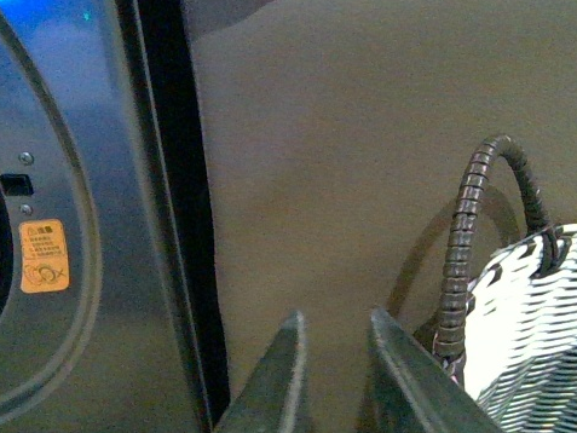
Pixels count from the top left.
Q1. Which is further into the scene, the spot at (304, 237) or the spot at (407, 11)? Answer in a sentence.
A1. Between the spot at (304, 237) and the spot at (407, 11), the greater distance from the camera belongs to the spot at (304, 237).

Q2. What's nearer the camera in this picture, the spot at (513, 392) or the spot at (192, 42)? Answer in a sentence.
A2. Between the spot at (192, 42) and the spot at (513, 392), the nearer to the camera turns out to be the spot at (192, 42).

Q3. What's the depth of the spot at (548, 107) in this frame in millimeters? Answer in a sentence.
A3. From where the picture was taken, the spot at (548, 107) is about 282 mm away.

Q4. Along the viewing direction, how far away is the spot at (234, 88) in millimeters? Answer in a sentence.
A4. Looking through the camera, the spot at (234, 88) is about 285 mm away.

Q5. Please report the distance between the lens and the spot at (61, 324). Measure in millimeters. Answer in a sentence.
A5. The camera sees the spot at (61, 324) at a depth of 352 mm.

